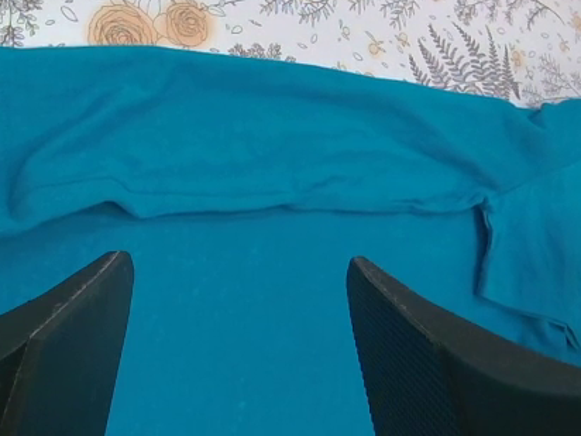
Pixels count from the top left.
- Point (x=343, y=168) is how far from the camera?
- It's about 36.7 centimetres away.
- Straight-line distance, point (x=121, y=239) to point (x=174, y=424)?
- It's about 10.3 centimetres.
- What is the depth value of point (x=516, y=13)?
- Roughly 50.3 centimetres from the viewpoint.
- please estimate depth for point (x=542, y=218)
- Point (x=542, y=218) sits about 48.0 centimetres away.
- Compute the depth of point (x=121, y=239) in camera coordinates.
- Close to 28.2 centimetres.
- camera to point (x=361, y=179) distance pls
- Its depth is about 37.5 centimetres.
